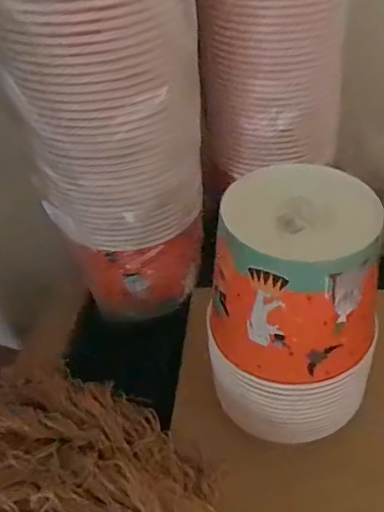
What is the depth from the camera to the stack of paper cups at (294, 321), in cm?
45.1
